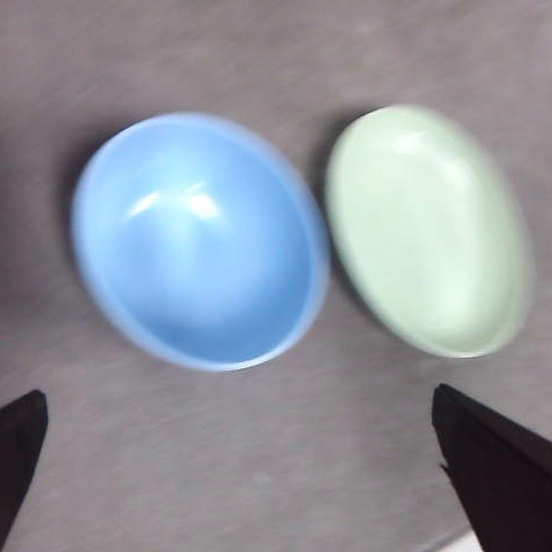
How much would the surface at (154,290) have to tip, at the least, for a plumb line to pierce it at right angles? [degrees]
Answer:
11 deg
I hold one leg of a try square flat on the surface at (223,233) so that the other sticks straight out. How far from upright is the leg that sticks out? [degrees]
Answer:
18 deg
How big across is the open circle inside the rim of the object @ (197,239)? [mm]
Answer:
133 millimetres
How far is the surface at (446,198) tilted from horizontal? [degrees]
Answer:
7 deg
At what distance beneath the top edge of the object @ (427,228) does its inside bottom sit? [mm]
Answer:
18 millimetres
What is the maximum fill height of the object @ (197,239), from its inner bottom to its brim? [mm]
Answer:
47 millimetres
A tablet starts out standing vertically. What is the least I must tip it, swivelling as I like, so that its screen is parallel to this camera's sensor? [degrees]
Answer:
54 deg
